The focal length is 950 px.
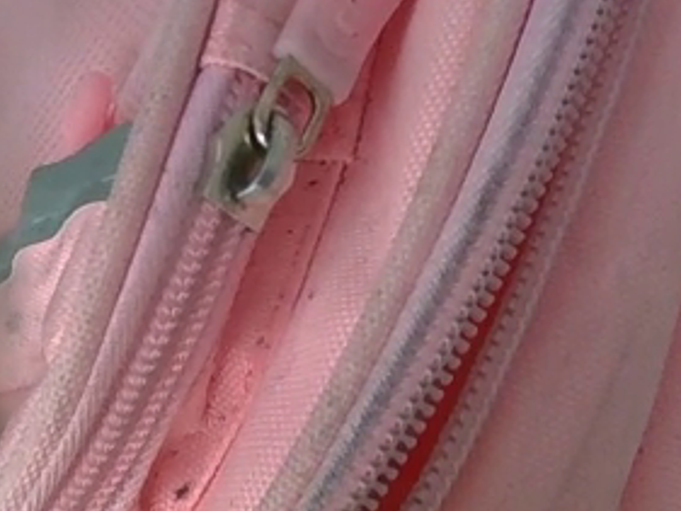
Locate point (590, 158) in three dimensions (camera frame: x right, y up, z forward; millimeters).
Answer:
(27, 10, 104)

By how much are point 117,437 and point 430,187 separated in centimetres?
4.6

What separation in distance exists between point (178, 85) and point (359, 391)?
0.129ft

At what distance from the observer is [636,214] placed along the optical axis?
0.107 m

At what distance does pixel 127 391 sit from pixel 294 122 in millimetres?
36

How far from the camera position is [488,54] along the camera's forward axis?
9.8 cm

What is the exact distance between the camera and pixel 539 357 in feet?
0.340

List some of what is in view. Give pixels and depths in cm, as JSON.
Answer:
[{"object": "partly opened zip", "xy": [456, 415], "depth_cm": 9.9}]

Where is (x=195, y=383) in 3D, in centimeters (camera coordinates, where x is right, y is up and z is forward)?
(-1.7, -1.5, 11.2)

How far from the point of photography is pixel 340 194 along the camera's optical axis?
4.31 inches

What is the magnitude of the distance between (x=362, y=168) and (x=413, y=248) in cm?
1.6

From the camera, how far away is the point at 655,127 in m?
0.108

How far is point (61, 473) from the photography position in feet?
0.354

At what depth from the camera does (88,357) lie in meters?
0.108

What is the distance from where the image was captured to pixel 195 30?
10.6 centimetres
